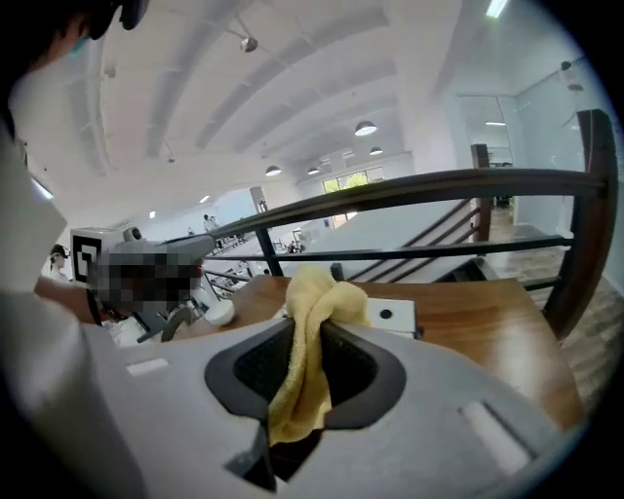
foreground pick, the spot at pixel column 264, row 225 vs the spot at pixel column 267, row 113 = the spot at pixel column 264, row 225
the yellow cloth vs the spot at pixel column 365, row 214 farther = the spot at pixel column 365, row 214
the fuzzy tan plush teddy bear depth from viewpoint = fuzzy tan plush teddy bear not visible
